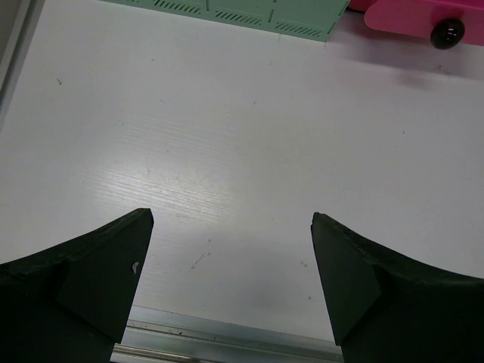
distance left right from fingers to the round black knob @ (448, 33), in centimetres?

Right by 22.2 cm.

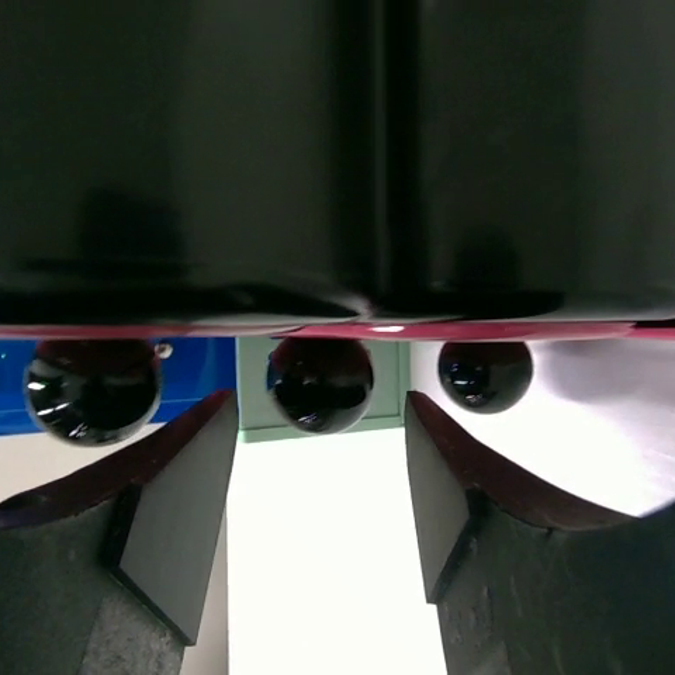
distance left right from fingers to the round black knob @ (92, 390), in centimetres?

Left by 4.8 cm.

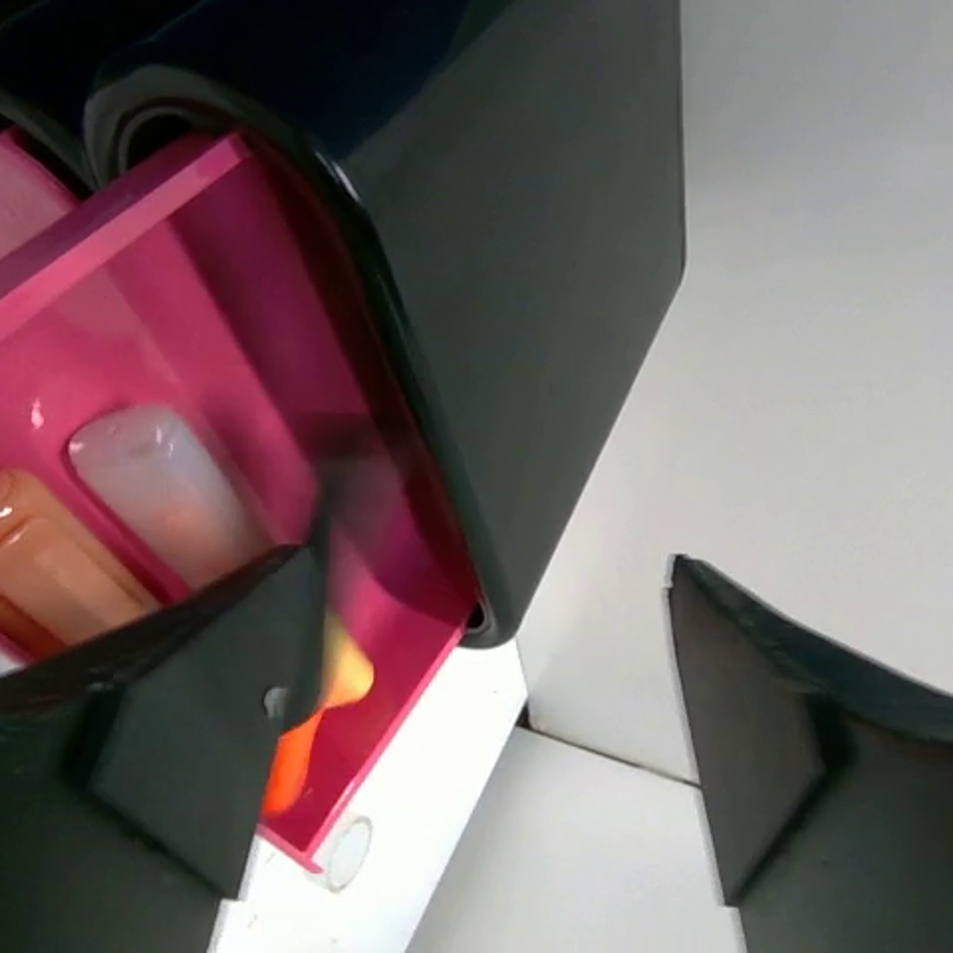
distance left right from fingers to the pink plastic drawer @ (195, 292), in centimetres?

Left by 5.9 cm.

